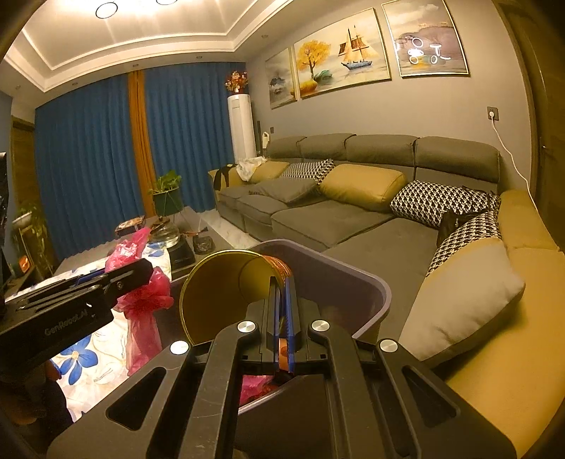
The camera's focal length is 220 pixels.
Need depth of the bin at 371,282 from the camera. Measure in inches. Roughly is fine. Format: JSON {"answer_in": 8}
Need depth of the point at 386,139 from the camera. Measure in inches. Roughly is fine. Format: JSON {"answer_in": 55}
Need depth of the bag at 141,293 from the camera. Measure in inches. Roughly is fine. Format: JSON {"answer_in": 5}
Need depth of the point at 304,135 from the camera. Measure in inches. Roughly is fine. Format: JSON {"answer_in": 93}
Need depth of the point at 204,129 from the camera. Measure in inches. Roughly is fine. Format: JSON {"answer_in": 113}
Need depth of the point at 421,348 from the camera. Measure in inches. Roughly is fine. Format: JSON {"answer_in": 11}
